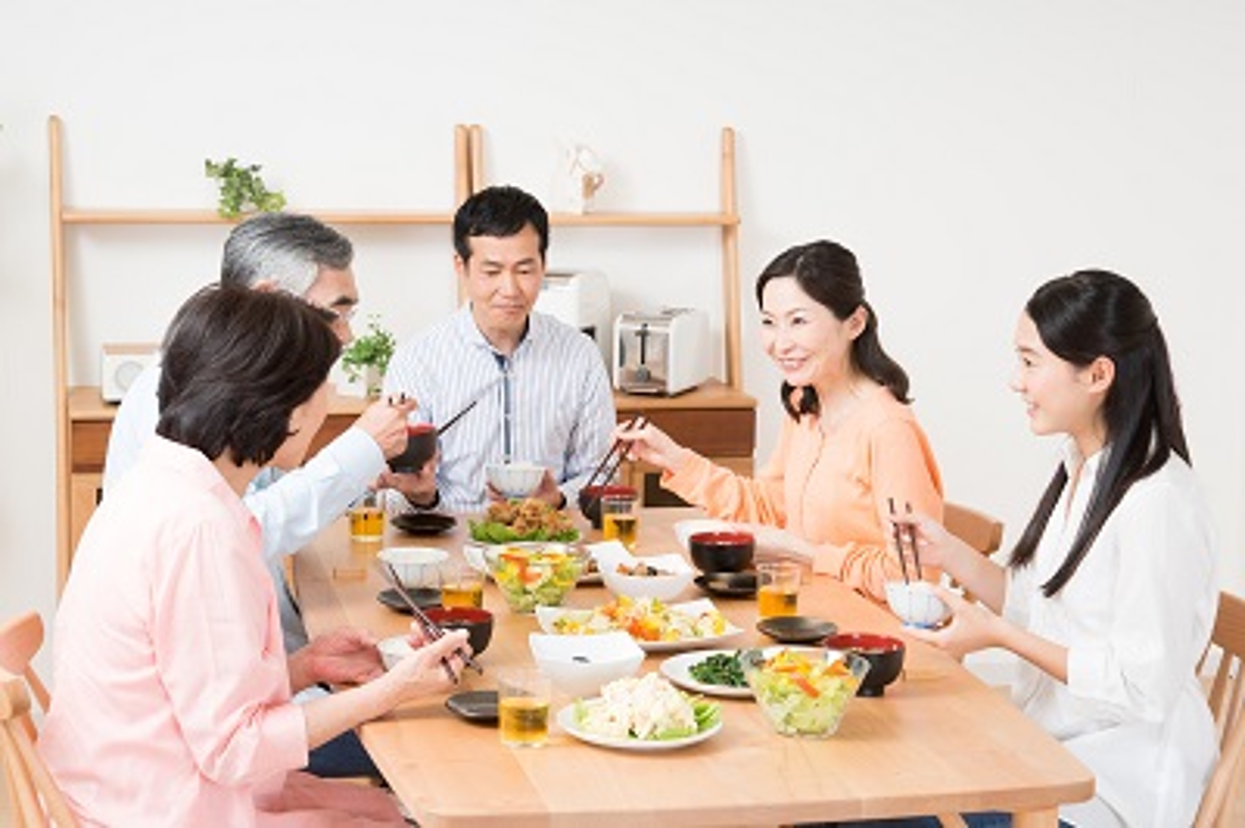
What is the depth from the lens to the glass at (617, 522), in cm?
439.7
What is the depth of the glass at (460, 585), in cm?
376.1
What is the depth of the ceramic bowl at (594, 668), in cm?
343.4
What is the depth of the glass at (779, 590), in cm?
391.3
